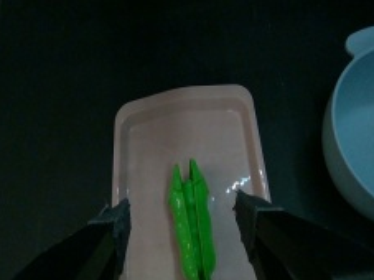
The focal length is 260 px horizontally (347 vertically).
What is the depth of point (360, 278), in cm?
7.2
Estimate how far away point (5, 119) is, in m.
0.300
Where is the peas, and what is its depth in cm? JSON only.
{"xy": [193, 219], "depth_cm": 22.4}
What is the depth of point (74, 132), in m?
0.284
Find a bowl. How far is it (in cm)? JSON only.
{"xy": [356, 132], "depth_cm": 24.9}
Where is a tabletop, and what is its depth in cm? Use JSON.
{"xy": [56, 66], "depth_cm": 31.9}
